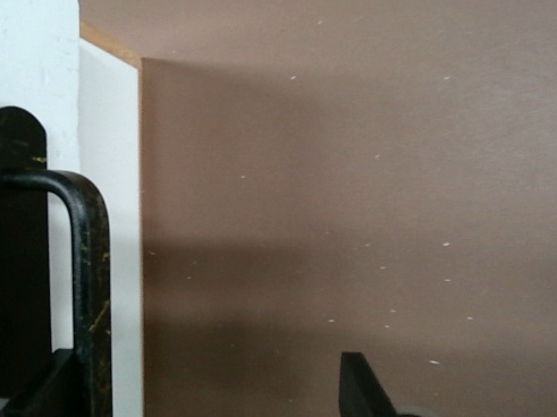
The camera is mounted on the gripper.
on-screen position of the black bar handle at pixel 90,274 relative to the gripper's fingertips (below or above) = above
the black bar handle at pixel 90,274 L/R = left
